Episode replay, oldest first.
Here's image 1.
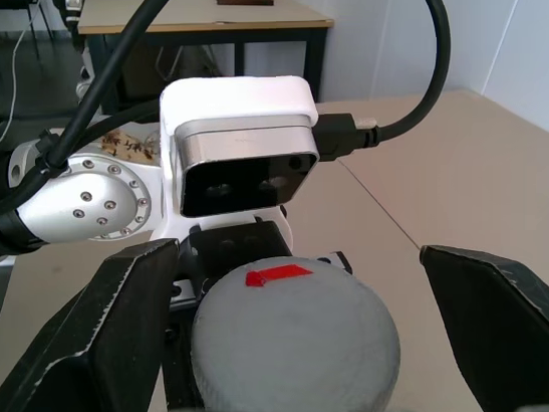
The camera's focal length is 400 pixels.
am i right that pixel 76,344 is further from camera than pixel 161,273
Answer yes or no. No.
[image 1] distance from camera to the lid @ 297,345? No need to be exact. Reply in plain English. 9 cm or so.
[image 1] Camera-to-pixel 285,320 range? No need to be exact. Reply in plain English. Estimated at 9 cm.
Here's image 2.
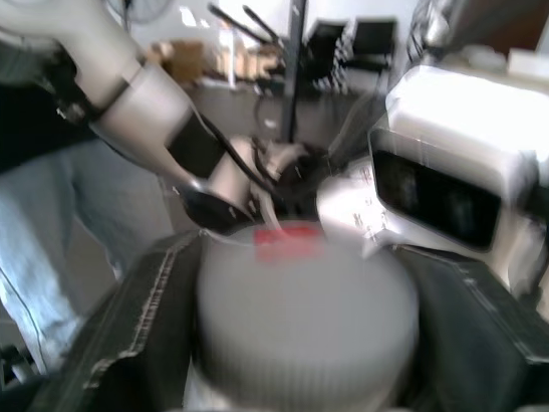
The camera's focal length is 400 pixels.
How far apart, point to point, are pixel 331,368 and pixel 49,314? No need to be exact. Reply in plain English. 92 cm
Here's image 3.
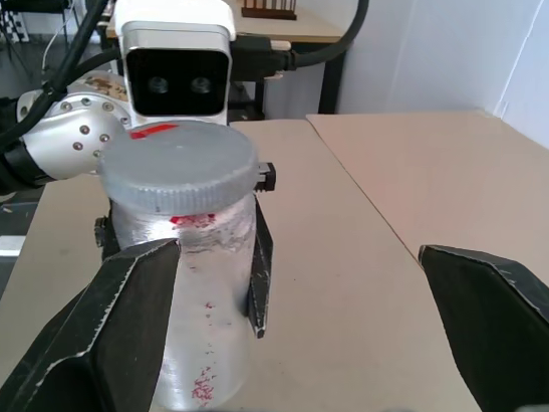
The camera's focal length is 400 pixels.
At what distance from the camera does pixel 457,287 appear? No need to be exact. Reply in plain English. Approximately 9 cm.
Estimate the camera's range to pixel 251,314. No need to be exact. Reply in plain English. Maybe 16 cm.
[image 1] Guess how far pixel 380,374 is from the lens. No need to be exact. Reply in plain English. Looks like 8 cm.
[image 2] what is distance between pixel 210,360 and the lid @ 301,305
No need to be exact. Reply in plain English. approx 2 cm
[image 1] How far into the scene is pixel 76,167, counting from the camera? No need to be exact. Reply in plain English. It's about 20 cm away.
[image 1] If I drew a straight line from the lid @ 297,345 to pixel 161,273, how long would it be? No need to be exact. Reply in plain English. Around 3 cm, point to point.
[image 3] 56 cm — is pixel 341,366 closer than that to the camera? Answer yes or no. Yes.
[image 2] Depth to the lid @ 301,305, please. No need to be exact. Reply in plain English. Around 8 cm.
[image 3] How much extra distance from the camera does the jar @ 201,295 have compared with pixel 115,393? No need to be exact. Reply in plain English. About 8 cm.
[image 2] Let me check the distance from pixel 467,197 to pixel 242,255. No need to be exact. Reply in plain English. approx 7 cm
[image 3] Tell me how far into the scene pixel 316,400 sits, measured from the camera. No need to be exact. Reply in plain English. It's 28 cm away.
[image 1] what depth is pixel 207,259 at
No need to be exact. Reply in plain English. I'd say 14 cm.
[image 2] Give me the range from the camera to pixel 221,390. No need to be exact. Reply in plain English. 7 cm.
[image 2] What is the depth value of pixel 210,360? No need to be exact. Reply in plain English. Somewhere near 7 cm.
